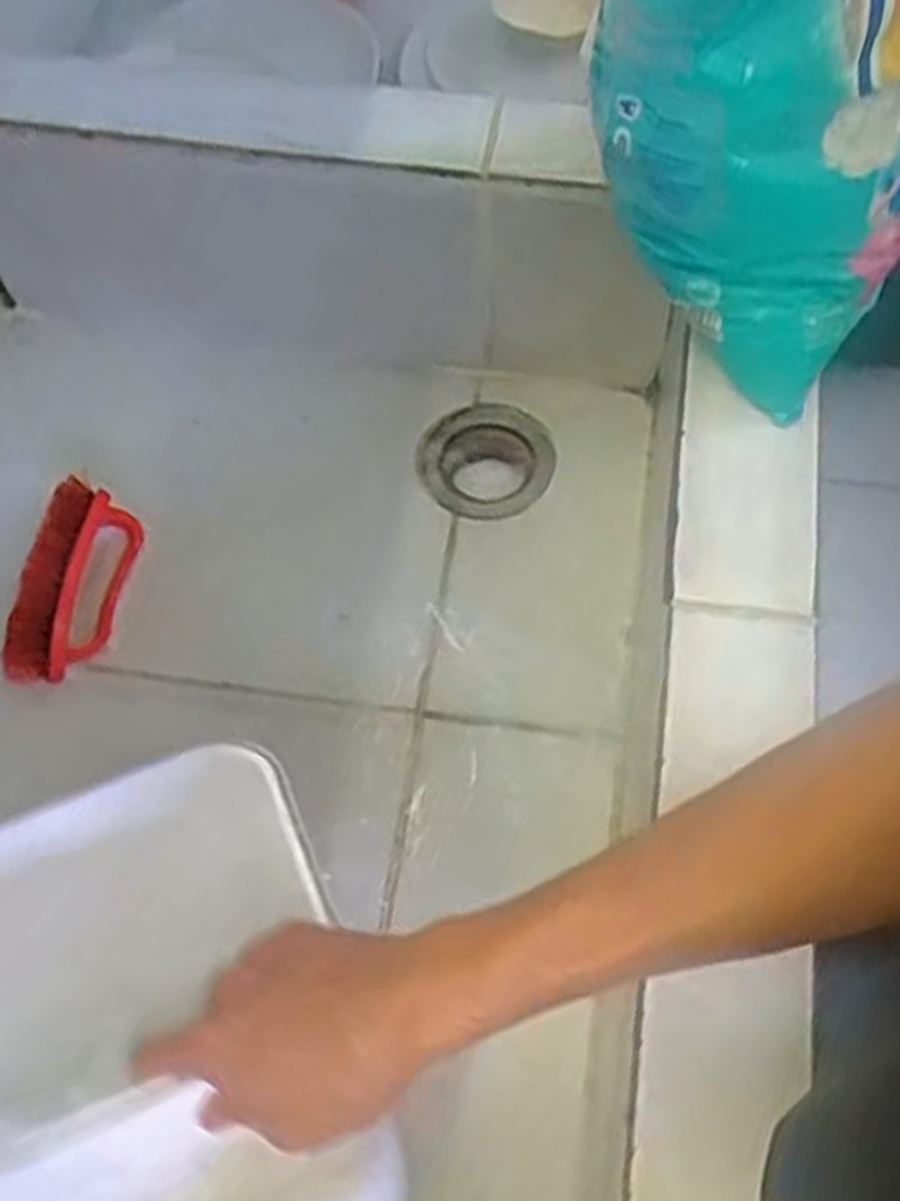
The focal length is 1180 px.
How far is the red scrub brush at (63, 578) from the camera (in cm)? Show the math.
Edge pixels: (105, 490), (37, 682)
Real size across the line of sight: about 14.4 cm
Size in the image = sqrt((105 - 37)^2 + (682 - 490)^2) = 204 px
Depth = focal length * real size / size in the image = 1180 * 14.4 / 204 = 83.3 cm
